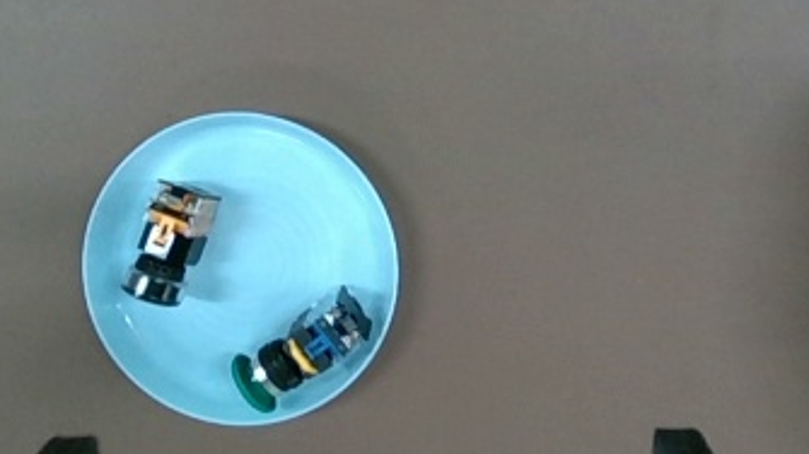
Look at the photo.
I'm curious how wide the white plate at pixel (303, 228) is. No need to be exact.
Approximately 18 cm.
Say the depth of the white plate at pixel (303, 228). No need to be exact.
55 cm.
